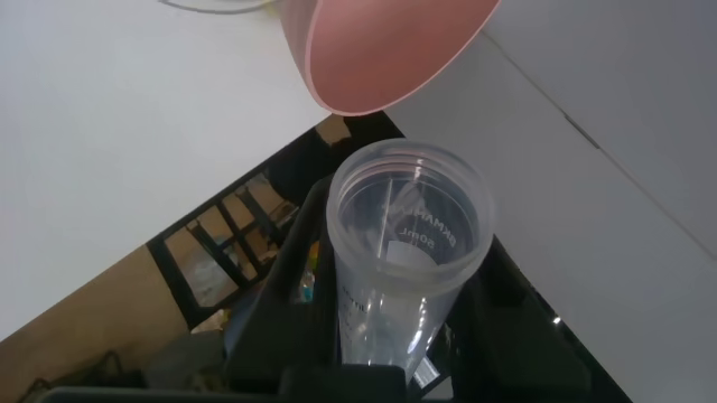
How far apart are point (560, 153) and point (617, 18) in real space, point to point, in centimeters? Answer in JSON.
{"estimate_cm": 15.1}
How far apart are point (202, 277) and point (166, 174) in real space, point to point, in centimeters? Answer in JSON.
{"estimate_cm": 61.6}
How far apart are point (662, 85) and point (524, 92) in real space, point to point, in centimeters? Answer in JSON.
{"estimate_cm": 13.2}
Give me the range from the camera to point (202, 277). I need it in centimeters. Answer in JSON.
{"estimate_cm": 84.1}
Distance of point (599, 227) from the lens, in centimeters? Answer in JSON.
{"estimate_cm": 39.8}
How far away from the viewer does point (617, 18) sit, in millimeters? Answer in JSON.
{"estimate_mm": 270}
